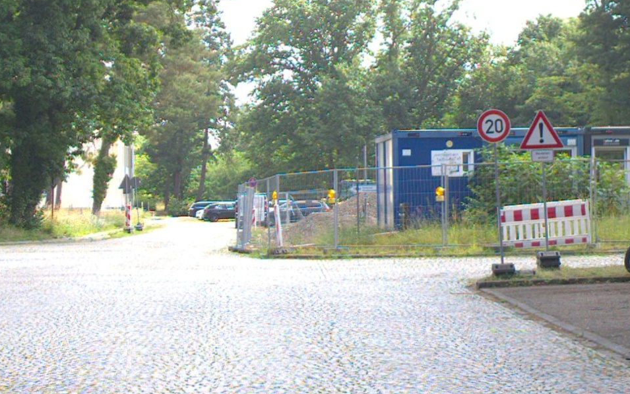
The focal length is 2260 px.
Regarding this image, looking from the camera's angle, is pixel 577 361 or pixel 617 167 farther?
pixel 617 167

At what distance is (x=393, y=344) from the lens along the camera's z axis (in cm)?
2349

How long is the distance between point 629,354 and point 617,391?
14.5 feet

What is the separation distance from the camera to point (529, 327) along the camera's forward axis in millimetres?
28062

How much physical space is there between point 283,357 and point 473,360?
6.26 feet

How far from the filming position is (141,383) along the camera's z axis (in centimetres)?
1833

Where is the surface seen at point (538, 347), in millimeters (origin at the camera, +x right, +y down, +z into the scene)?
(2377, 1589, 24109)

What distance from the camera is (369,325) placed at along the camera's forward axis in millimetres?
27636

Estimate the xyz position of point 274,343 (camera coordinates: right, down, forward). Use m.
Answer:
(-0.42, 1.52, 23.65)

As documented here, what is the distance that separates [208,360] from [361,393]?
3.35 meters

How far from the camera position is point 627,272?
3980cm

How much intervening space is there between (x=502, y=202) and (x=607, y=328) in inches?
1127

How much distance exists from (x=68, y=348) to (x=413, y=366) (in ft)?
11.4

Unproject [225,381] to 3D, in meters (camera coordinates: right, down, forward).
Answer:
(-0.74, 1.52, 18.76)

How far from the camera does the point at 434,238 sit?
54.0 meters

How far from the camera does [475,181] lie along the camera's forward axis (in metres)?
57.7

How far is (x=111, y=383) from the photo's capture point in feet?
60.0

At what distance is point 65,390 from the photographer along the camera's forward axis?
17670 millimetres

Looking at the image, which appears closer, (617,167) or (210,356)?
(210,356)

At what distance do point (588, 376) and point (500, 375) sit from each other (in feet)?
2.78
